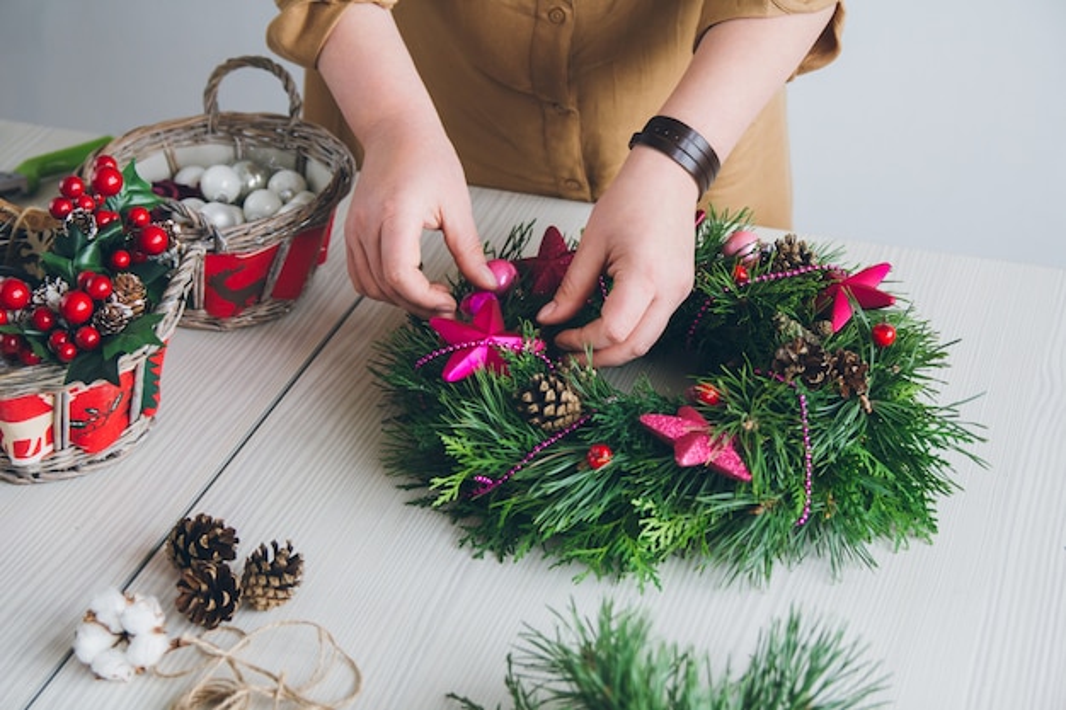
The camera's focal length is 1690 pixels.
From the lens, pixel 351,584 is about 42 in away.
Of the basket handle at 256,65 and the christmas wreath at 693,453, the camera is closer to the christmas wreath.
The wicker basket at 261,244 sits 48 in from the camera.
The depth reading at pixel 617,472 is 43 in.
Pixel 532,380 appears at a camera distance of 44 in.
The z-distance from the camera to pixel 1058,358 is 49 in.
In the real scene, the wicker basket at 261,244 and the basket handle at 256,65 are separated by 7 in, point to point.
